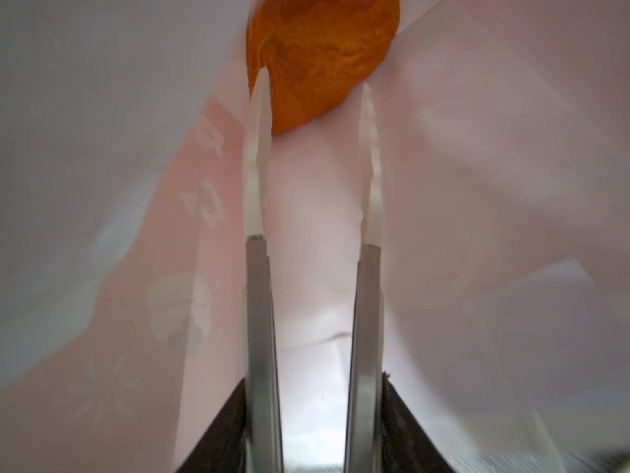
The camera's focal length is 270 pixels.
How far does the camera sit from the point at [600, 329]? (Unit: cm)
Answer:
The point at [600, 329] is at a depth of 13.7 cm.
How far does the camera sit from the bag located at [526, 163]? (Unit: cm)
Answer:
The bag located at [526, 163] is at a depth of 16.2 cm.
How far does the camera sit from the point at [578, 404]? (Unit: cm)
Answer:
The point at [578, 404] is at a depth of 13.7 cm.
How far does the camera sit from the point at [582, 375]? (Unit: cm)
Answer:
The point at [582, 375] is at a depth of 13.8 cm.
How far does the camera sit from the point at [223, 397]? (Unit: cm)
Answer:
The point at [223, 397] is at a depth of 24.6 cm.
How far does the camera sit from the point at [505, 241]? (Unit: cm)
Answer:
The point at [505, 241] is at a depth of 16.1 cm.
